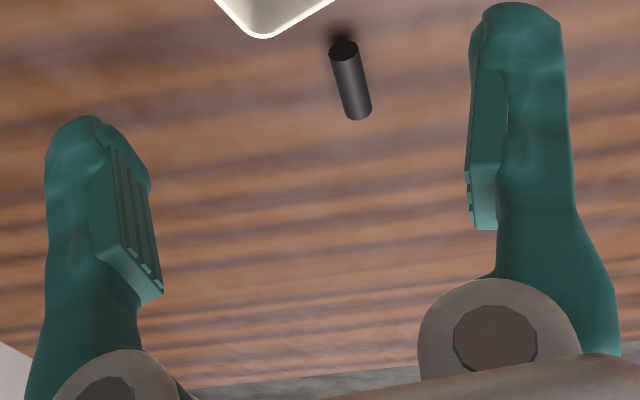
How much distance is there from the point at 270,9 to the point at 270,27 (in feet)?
0.041

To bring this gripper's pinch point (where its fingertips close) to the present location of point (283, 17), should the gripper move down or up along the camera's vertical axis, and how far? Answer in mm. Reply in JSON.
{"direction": "up", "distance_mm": 53}

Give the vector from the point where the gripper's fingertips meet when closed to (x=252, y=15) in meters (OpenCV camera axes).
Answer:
(-0.023, -0.056, 0.114)

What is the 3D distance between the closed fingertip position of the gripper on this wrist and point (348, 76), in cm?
17.8

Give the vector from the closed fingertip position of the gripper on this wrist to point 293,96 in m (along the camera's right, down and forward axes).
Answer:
(-0.010, -0.040, 0.212)

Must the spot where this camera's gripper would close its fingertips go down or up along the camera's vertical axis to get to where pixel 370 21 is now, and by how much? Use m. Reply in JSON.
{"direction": "up", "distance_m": 0.072}

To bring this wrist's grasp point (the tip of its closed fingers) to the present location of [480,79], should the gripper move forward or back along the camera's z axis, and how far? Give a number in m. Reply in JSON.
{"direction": "back", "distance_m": 0.024}

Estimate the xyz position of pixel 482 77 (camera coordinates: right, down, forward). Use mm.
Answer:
(28, -21, 98)

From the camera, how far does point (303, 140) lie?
36.5 centimetres

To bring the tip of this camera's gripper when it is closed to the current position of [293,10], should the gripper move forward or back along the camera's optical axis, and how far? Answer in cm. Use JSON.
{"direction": "forward", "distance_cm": 10.7}

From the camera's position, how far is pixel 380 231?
45.4 centimetres

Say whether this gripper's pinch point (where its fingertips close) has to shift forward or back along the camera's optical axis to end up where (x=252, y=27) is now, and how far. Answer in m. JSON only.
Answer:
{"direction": "forward", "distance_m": 0.110}

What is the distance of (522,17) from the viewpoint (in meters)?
0.099

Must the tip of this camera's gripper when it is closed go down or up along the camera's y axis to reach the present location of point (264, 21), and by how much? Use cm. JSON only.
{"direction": "up", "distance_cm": 5.4}

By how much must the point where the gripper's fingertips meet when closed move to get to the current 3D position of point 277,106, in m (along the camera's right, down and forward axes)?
(-0.020, -0.035, 0.218)

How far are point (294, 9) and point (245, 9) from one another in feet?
0.068

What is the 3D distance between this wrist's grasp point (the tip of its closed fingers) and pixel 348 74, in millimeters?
178

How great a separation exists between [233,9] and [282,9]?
0.022 metres

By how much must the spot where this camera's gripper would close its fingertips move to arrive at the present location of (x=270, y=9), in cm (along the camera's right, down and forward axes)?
(-1.6, -6.0, 11.8)

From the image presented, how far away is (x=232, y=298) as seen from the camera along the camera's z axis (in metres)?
0.545
